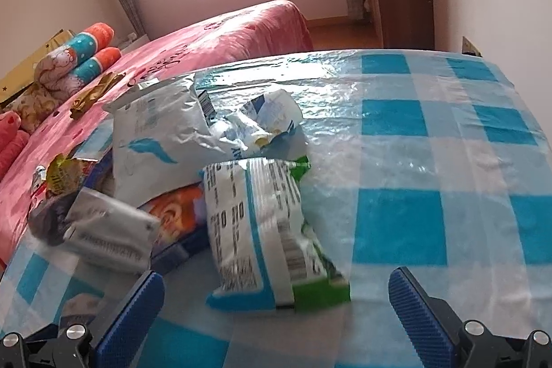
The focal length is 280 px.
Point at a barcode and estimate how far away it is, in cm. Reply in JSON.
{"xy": [292, 250], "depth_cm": 12.7}
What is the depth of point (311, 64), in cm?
31.9
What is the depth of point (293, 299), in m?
0.131
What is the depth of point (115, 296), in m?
0.167
